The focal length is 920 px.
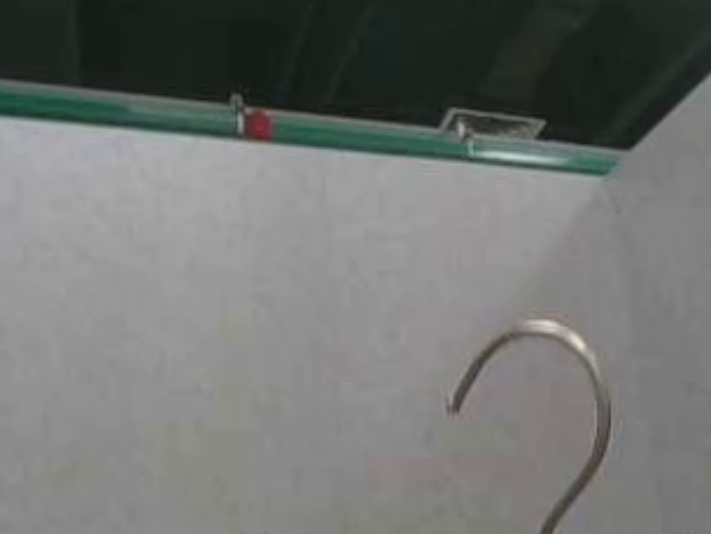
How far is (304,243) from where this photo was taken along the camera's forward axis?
67.99 inches

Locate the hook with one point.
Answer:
(602, 413)

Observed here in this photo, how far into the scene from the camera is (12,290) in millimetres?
1549

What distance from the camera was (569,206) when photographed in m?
1.925

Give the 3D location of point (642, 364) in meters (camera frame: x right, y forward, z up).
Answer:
(0.577, 1.788, -0.196)

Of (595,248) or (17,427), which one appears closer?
(17,427)

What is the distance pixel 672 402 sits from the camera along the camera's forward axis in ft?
5.530

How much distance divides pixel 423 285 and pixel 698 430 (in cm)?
57.8

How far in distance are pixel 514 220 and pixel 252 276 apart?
1.827 feet

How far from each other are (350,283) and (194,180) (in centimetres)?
34.0

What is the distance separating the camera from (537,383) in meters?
1.736

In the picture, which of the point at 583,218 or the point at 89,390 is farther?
the point at 583,218

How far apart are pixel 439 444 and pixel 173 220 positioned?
623mm

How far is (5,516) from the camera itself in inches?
55.23

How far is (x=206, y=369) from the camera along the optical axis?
5.181 ft

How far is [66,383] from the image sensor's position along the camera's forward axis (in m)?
1.509

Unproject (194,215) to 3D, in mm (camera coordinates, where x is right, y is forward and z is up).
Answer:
(-285, 1689, 89)
